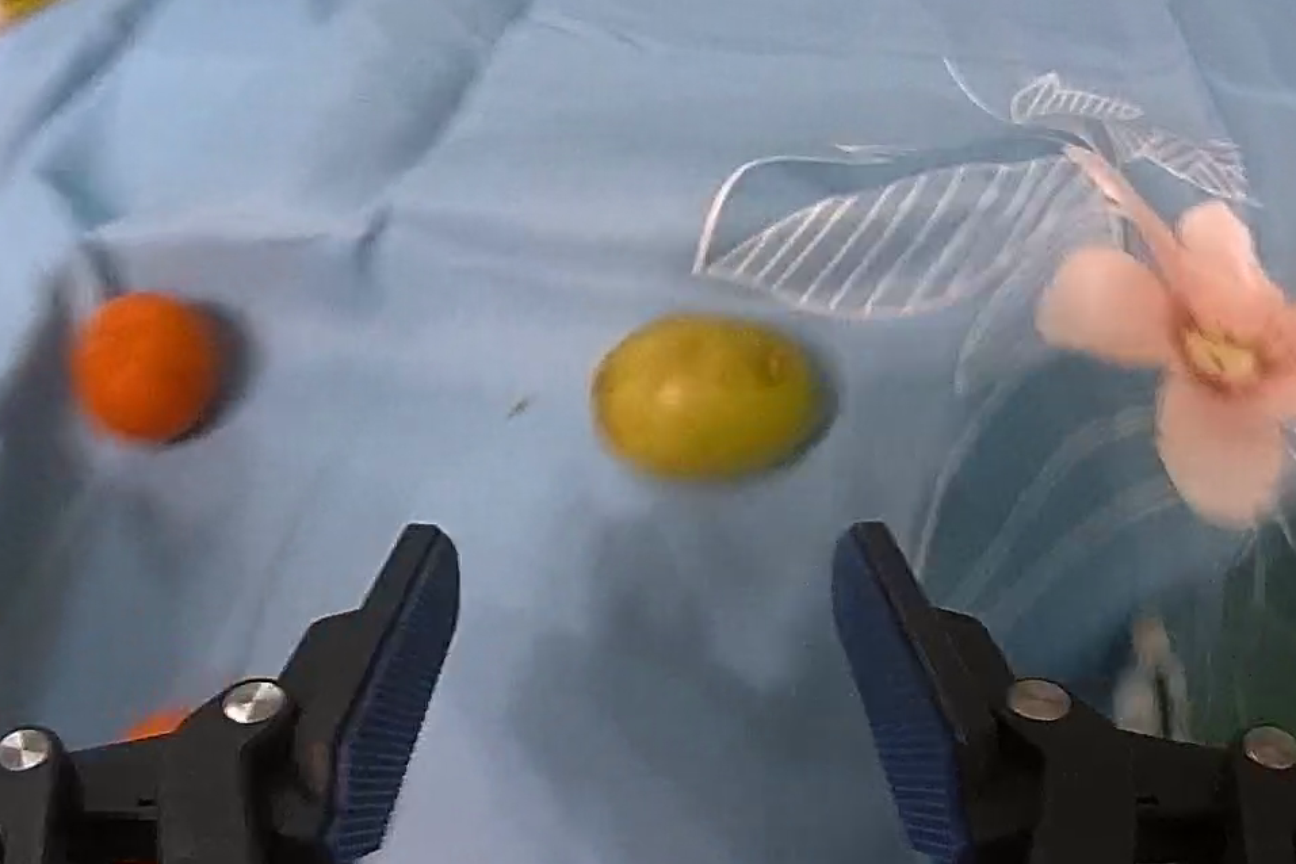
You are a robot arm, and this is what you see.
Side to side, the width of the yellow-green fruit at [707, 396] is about 34 mm.
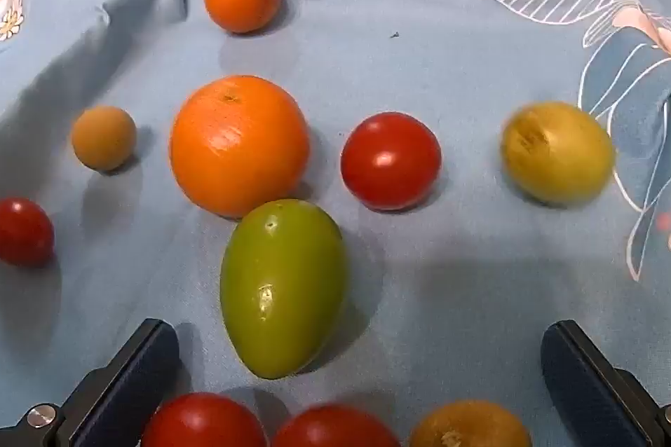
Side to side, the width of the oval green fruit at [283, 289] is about 31 mm.
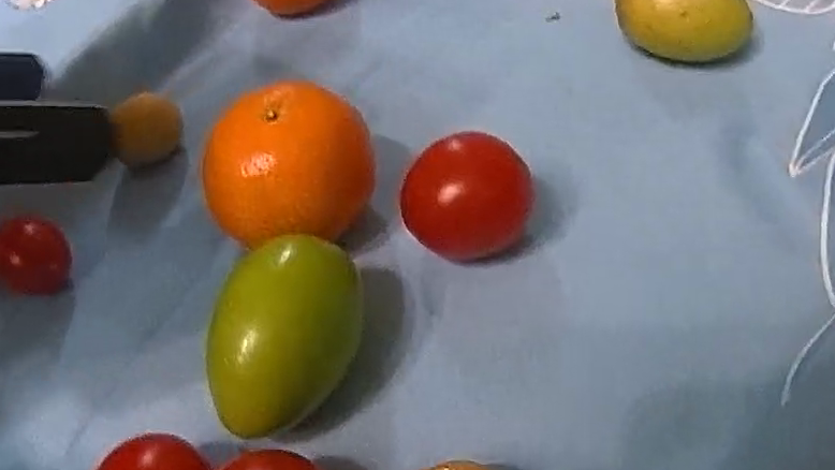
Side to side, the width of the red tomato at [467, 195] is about 32 mm.
